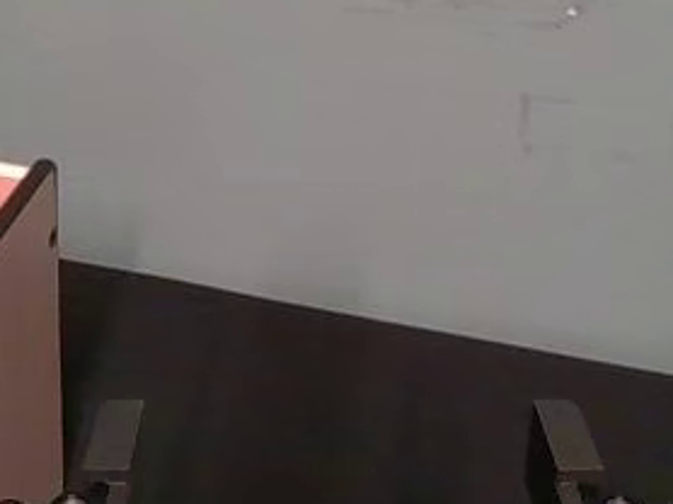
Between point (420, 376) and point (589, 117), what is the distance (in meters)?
0.131

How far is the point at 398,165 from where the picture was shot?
16.45 inches

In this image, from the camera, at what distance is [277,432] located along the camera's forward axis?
382mm

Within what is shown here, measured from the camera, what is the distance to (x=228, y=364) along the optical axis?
1.343ft

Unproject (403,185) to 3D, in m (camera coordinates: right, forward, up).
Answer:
(0.029, 0.423, 0.030)

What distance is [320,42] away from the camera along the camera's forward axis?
1.270 feet

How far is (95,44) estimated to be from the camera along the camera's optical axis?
39.9 centimetres

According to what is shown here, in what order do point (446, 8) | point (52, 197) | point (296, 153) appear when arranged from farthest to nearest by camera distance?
point (296, 153), point (446, 8), point (52, 197)

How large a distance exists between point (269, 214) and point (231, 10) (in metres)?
0.101

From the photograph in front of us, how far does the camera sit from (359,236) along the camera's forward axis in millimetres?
442

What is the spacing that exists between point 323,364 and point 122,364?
8.5 cm

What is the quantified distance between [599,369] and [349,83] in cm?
17.3

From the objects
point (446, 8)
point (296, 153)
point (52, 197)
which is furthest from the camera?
point (296, 153)

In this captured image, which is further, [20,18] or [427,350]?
[427,350]

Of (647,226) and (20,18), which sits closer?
(20,18)

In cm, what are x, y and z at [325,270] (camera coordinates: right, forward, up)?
(-0.6, 45.6, -0.8)

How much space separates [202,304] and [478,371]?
12.6cm

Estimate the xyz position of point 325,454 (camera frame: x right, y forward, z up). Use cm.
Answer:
(-0.5, 37.8, -7.6)

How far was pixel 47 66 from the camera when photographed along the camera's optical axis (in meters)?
0.408

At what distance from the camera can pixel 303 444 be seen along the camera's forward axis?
38.0 cm

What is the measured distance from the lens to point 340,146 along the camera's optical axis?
415mm

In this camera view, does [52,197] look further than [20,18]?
No

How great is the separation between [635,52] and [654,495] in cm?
17.3
